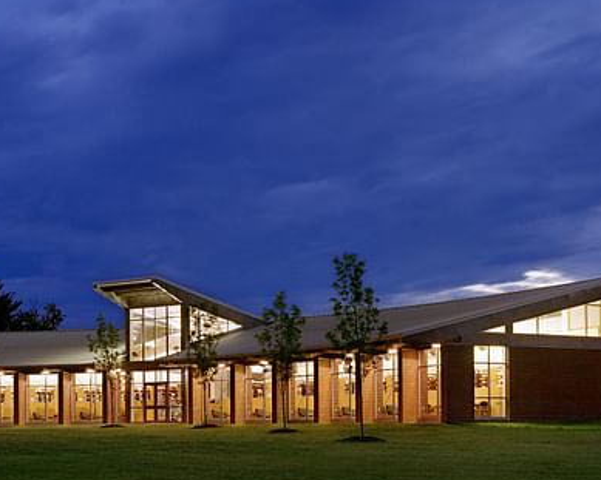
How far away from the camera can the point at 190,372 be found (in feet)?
169

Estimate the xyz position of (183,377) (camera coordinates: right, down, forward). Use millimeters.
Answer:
(-6486, 7598, 53429)

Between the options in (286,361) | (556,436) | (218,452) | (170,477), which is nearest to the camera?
(170,477)

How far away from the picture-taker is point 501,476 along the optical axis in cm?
1768

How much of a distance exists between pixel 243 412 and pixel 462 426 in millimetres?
15941

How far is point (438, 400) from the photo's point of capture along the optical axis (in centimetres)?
3937

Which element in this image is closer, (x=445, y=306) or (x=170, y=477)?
(x=170, y=477)

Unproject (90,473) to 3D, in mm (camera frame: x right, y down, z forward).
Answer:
(-4098, 4555, 18810)

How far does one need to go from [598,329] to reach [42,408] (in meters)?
31.5

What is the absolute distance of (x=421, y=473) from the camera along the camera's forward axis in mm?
18172

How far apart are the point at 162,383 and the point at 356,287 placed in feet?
82.2

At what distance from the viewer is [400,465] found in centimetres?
1989

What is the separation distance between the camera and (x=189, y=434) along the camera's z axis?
3488 centimetres

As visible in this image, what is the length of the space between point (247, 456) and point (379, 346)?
15.7 metres

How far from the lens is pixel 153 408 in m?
54.8

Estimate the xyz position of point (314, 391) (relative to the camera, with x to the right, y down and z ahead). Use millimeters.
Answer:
(631, 7090, 45758)

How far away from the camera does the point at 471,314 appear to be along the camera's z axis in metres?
40.9

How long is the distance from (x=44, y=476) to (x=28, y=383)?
4026 cm

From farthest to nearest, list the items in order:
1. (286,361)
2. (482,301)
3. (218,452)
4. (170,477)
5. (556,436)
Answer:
1. (482,301)
2. (286,361)
3. (556,436)
4. (218,452)
5. (170,477)

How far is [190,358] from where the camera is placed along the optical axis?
48.9 metres

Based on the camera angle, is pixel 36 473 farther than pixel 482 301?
No

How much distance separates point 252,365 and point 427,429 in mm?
16165

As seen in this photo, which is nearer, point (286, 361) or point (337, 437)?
point (337, 437)
